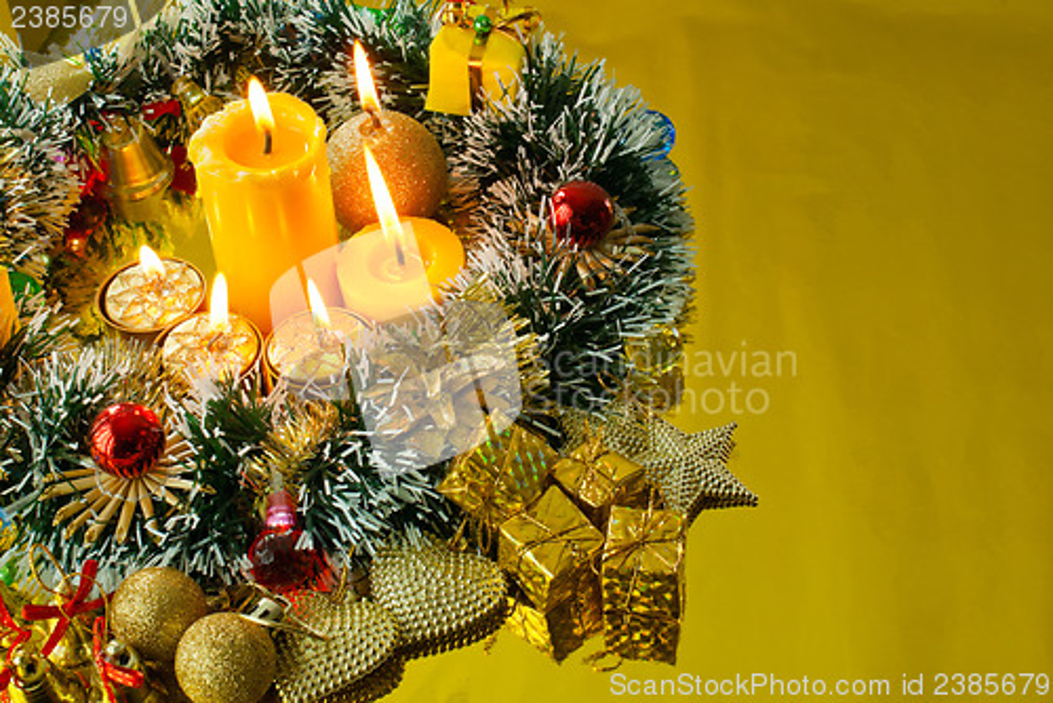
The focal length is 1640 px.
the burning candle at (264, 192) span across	0.05 m
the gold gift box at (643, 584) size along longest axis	0.05 m
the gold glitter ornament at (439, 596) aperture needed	0.04 m
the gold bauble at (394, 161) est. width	0.04 m
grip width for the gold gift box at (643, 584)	0.03 m
